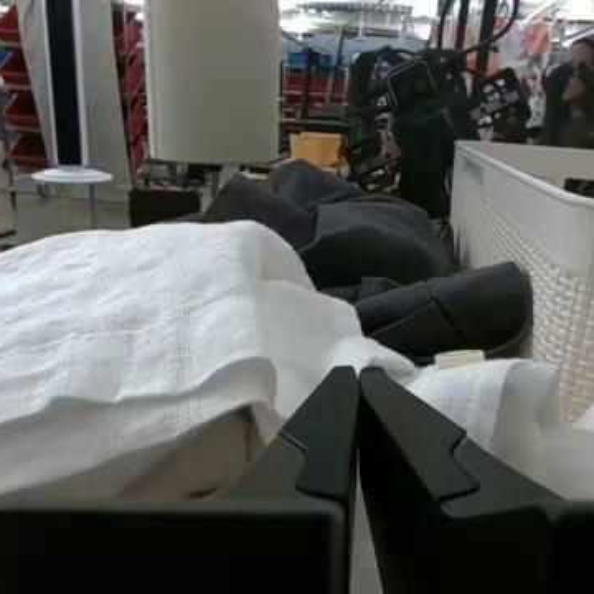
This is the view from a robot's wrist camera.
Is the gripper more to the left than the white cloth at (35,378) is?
no
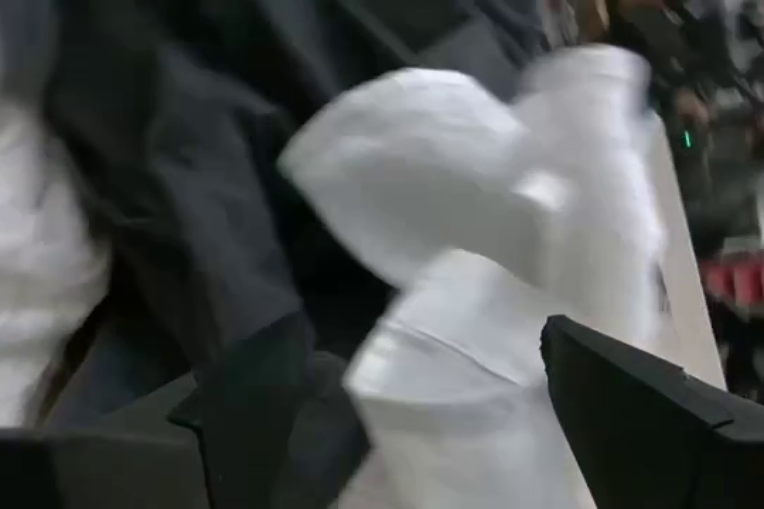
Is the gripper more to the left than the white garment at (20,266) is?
no
